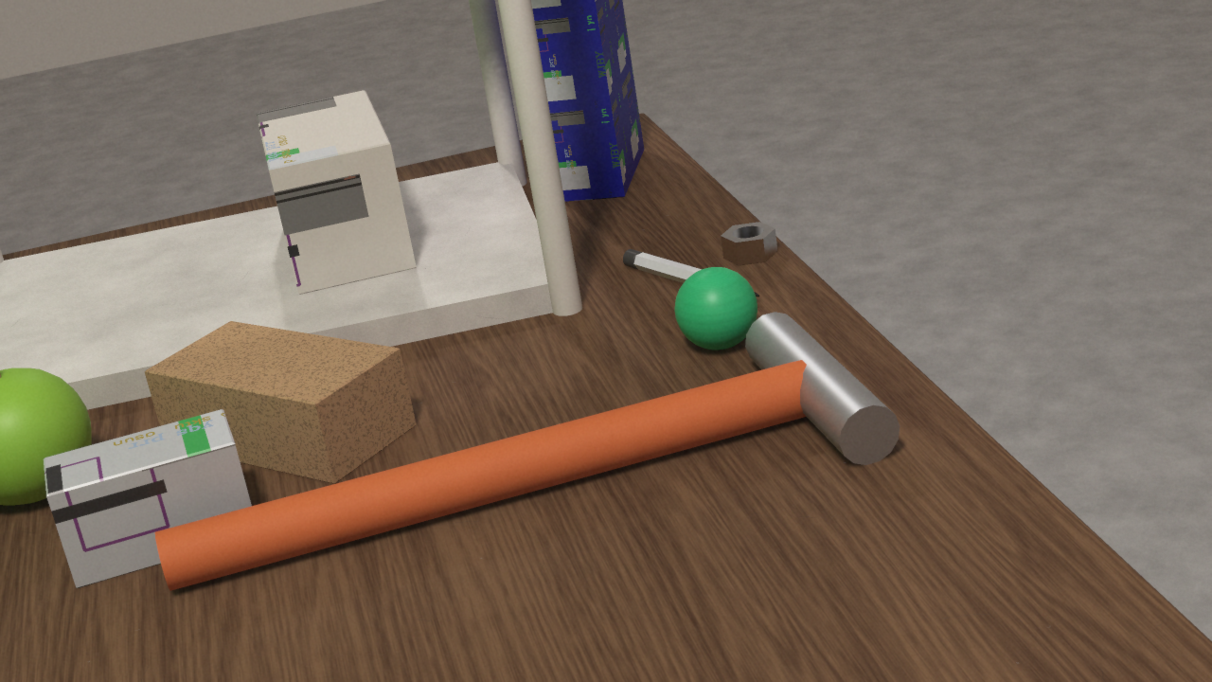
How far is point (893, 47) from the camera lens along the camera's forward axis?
414.8 centimetres

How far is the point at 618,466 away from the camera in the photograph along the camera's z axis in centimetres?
73.7

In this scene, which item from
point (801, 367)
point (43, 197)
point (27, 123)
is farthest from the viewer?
point (27, 123)

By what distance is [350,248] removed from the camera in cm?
93.8

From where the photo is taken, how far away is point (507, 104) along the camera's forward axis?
1079 millimetres

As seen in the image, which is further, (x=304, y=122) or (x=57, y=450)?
(x=304, y=122)

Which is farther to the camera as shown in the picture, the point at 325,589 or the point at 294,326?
the point at 294,326

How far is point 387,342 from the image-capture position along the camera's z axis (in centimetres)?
90.0

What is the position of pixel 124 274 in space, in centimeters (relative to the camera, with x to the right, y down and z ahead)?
(-28.1, -3.9, 101.3)

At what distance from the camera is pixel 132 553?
0.72 m

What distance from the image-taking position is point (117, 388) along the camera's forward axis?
34.78 inches

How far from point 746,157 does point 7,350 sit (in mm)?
2749

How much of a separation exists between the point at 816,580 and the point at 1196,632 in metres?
0.14

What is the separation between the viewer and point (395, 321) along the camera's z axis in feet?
2.94

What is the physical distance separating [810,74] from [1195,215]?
1.27m

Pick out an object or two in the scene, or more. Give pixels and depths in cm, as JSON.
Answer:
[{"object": "box", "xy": [141, 493], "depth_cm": 71.4}, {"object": "hammer", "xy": [547, 458], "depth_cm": 72.3}]

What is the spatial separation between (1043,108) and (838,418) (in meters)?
3.03

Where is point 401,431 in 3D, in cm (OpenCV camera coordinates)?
(-9.5, 4.2, 80.3)
